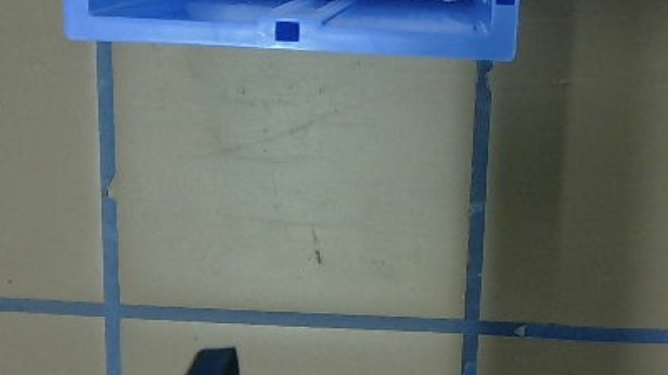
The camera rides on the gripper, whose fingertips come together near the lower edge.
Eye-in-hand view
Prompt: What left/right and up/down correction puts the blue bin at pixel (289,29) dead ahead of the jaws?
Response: left: 6.6 cm and up: 6.3 cm

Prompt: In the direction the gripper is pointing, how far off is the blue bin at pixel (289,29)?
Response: ~18.4 cm

